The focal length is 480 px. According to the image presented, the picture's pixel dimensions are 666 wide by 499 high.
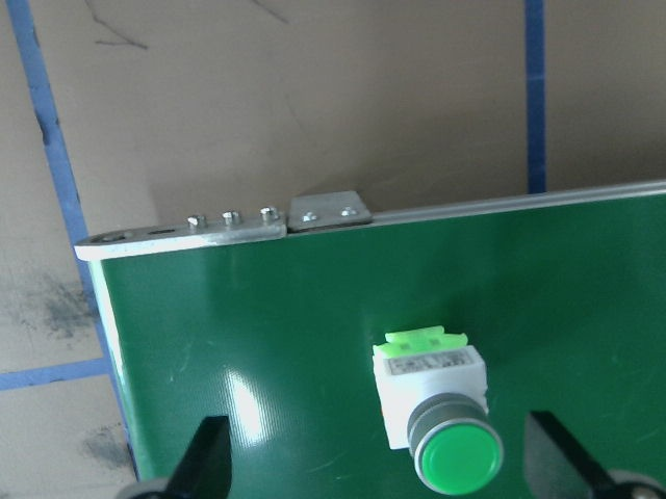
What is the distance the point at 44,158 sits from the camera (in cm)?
28.5

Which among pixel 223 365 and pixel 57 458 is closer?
pixel 223 365

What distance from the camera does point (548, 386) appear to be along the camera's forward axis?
245mm

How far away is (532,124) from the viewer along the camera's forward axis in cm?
29.4

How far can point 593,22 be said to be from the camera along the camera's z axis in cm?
28.2

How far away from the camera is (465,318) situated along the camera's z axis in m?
0.230

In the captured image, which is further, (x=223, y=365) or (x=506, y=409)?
(x=506, y=409)

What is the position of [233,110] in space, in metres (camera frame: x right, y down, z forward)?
(-0.062, -0.080, 0.284)

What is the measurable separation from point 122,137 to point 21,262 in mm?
103

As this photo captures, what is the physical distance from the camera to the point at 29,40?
10.61 inches

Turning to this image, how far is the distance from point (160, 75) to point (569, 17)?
24.1 cm

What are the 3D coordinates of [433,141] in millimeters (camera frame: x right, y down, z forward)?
(58, -64, 294)

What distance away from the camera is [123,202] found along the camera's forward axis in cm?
29.3

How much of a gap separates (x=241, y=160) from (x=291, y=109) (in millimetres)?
43

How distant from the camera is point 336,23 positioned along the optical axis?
10.83 inches

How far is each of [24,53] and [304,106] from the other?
16.1 centimetres

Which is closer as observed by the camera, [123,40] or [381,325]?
[381,325]

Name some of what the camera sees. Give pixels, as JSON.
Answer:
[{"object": "button", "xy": [437, 400]}]
